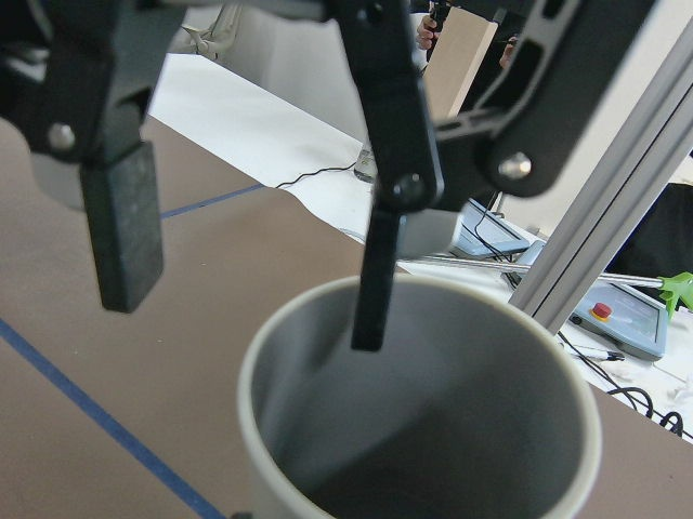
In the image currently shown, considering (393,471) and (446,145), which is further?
(393,471)

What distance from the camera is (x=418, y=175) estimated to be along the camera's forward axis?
0.102 metres

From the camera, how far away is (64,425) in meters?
0.326

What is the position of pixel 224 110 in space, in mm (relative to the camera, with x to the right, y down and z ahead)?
(-303, -362, 1232)

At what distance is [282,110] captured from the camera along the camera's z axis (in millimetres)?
1396

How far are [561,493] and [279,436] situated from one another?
0.297ft

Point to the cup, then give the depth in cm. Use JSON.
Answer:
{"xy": [432, 434], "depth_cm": 19.1}

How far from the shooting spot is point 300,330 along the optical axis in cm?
15.7

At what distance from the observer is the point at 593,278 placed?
0.514 meters

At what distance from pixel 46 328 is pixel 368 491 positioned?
0.303 metres

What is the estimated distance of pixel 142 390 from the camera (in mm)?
368

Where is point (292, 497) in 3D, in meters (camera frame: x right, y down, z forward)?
(-0.011, 0.049, 0.101)

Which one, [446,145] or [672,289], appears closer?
[446,145]

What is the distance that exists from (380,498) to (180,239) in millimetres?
405

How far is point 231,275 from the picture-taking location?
1.711ft

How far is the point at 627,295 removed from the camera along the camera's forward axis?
1030mm

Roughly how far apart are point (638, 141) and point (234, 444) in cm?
43.2

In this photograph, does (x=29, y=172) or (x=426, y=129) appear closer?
(x=426, y=129)
